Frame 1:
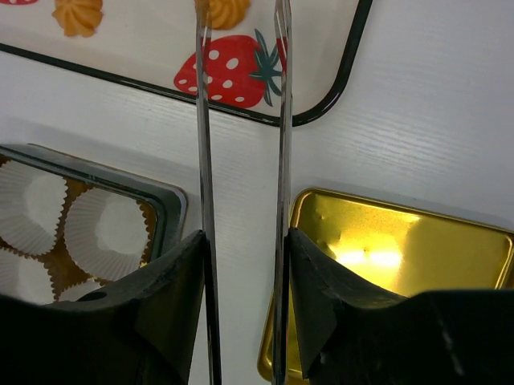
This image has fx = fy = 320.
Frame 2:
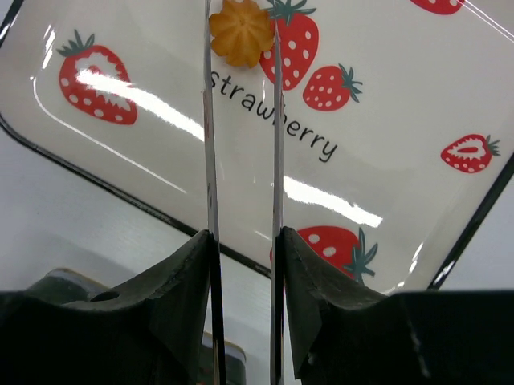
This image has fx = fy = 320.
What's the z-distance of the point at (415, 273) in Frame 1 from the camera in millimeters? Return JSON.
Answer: {"answer_mm": 248}
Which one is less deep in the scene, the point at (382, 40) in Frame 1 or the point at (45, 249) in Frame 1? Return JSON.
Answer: {"answer": "point at (382, 40) in Frame 1"}
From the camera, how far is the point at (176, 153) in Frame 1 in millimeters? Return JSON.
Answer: {"answer_mm": 265}
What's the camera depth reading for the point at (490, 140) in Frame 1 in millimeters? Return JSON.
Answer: {"answer_mm": 225}
